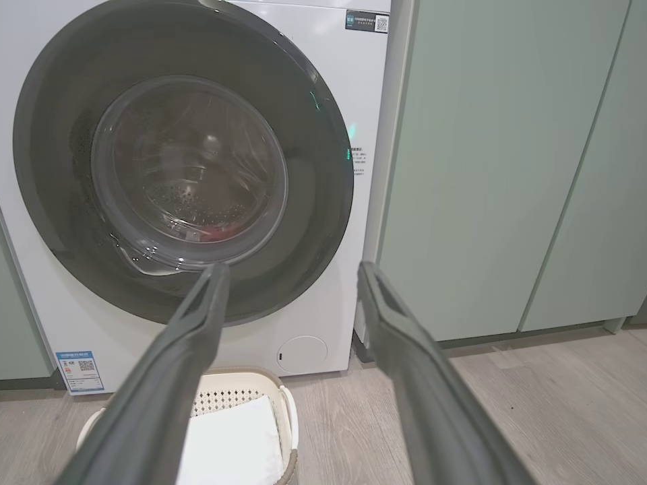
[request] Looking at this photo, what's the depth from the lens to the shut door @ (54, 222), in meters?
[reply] 0.477 m
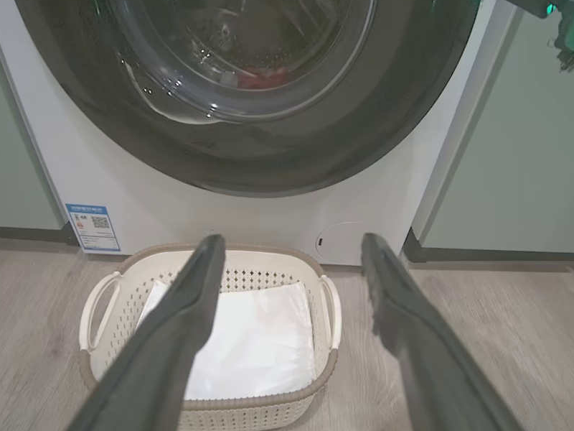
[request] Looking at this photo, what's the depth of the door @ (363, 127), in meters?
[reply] 0.458 m
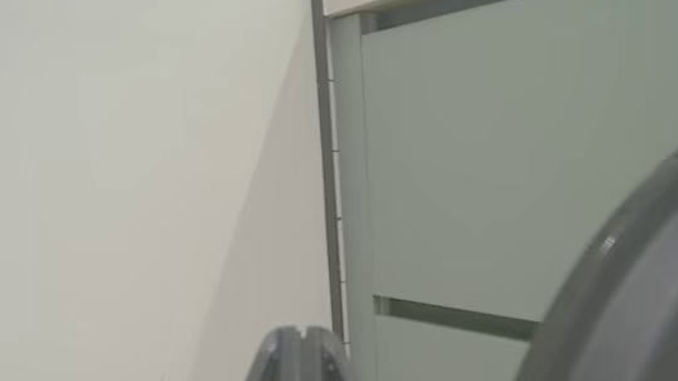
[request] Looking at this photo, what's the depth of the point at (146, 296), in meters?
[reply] 0.767 m
